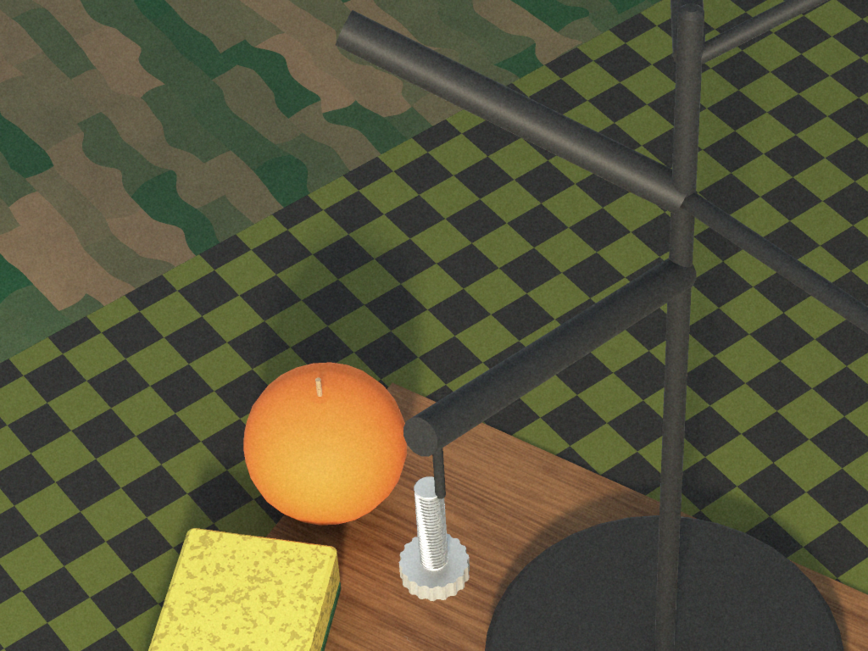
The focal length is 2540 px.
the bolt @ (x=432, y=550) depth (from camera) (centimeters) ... 85.5
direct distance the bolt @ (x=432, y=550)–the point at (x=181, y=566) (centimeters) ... 29.1
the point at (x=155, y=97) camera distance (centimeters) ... 237.3
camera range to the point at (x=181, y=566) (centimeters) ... 112.3
